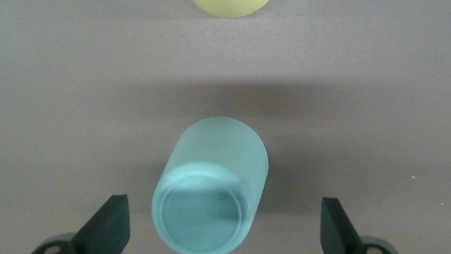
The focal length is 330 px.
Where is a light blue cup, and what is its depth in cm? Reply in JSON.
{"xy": [209, 188], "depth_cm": 17.0}
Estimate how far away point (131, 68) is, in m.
0.254
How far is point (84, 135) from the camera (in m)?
0.261
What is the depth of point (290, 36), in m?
0.247
